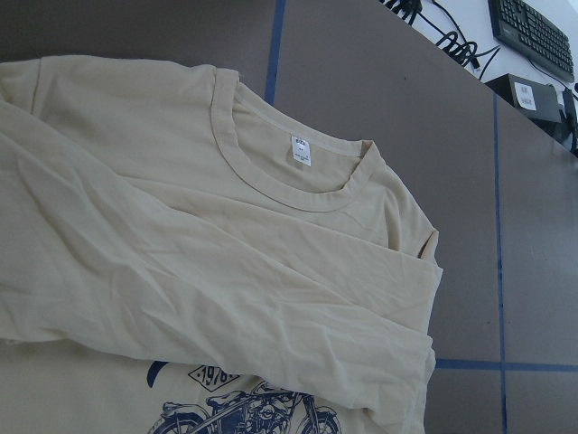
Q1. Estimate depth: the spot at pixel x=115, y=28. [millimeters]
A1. 291 mm

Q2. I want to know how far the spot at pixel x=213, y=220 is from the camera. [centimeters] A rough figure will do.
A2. 31 cm

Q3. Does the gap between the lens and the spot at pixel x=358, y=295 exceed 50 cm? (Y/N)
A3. N

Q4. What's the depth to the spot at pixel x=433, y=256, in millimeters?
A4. 477 mm

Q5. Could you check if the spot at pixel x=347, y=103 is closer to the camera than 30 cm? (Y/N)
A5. N

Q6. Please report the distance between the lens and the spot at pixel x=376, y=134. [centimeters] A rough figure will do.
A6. 45 cm

